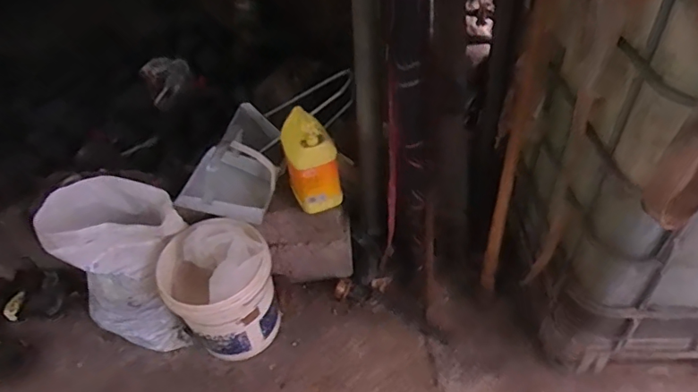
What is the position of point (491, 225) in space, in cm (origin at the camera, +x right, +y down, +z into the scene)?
(43.0, 9.0, 157.0)

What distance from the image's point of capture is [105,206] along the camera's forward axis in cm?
153.9

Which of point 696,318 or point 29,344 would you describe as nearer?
point 696,318

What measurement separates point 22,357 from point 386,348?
1.187 metres

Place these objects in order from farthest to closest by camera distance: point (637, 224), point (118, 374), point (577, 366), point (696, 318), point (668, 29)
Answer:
point (118, 374) > point (577, 366) > point (696, 318) > point (637, 224) > point (668, 29)

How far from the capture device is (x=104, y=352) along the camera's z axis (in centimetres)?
166.2

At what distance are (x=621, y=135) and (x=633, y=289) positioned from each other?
38.5 centimetres

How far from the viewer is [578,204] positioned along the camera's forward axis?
4.212 feet

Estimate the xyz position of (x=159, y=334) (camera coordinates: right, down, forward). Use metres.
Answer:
(-0.598, 0.437, 1.645)

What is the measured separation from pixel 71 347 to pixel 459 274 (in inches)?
50.89

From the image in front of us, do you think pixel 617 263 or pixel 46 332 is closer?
pixel 617 263

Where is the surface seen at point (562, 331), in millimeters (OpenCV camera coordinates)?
(585, 372, 1429)

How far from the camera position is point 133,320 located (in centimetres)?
160.7

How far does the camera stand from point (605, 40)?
3.397 feet

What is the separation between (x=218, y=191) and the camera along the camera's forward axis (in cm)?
158.5

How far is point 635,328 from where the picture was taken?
4.216 feet

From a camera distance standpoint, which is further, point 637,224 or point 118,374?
point 118,374

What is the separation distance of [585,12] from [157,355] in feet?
4.962

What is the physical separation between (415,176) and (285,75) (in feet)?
2.280

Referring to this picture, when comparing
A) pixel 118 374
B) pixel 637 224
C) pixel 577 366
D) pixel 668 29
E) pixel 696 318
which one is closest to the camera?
pixel 668 29

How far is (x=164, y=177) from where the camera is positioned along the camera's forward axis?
5.962 ft

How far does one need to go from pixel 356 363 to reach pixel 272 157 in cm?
75.4

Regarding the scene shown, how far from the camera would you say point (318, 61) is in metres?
1.970
